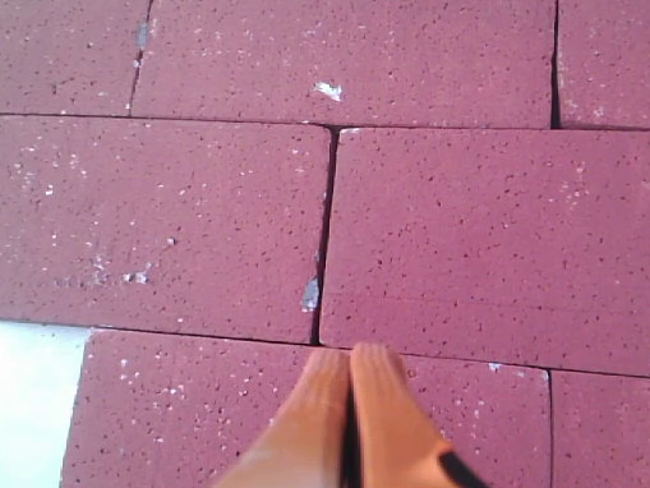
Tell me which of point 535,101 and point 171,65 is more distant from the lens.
point 171,65

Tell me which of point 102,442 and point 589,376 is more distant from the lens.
point 102,442

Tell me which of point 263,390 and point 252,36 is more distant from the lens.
point 252,36

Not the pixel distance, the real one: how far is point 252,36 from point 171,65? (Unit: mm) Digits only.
51

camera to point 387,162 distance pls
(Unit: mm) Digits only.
333

